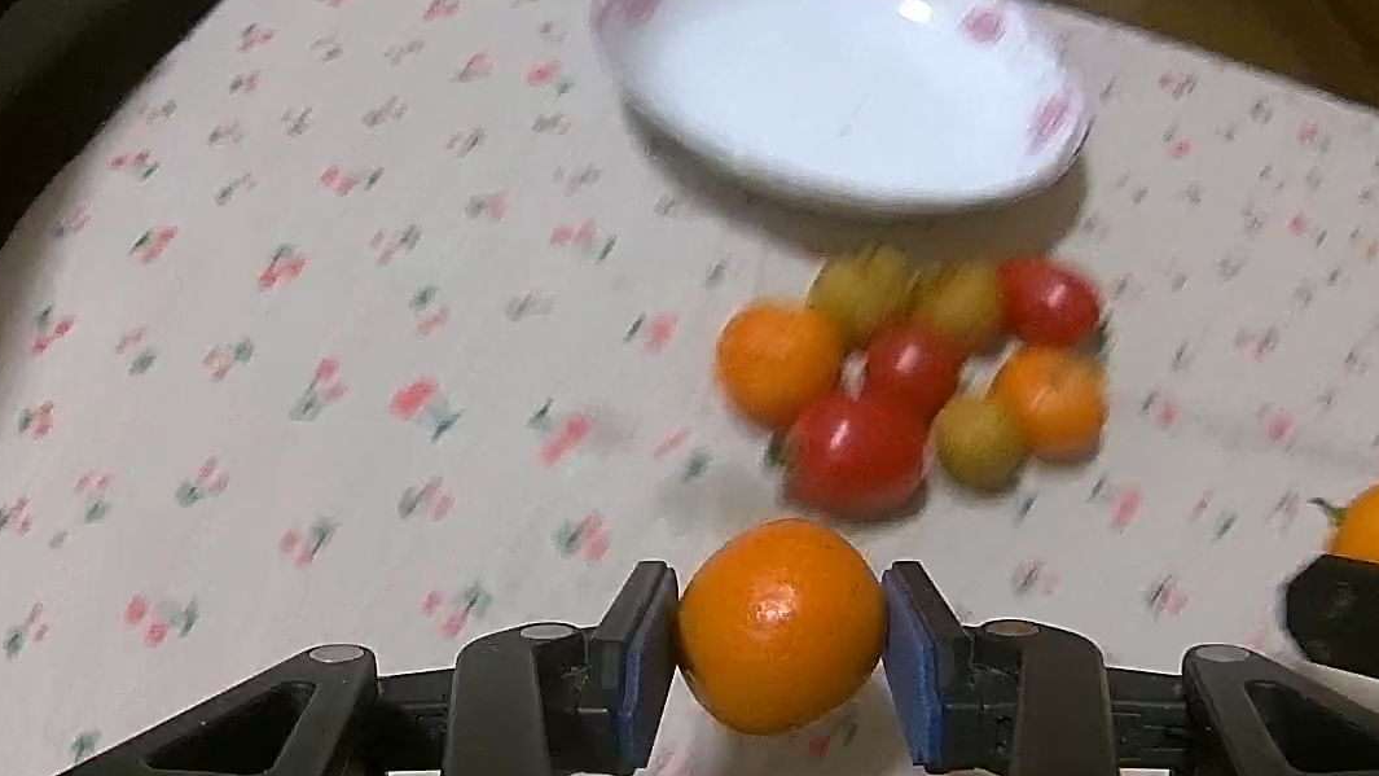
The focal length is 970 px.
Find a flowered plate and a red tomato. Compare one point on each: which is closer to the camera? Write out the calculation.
Flowered plate: at (842, 68), depth ≈ 37.2 cm
Red tomato: at (914, 365), depth ≈ 26.1 cm
Depths: 26.1 < 37.2
Closer to the camera: red tomato
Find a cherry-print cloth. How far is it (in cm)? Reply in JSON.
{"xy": [352, 342], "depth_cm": 25.1}
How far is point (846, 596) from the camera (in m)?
0.141
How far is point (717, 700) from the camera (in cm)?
13.9
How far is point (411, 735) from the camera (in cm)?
9.4
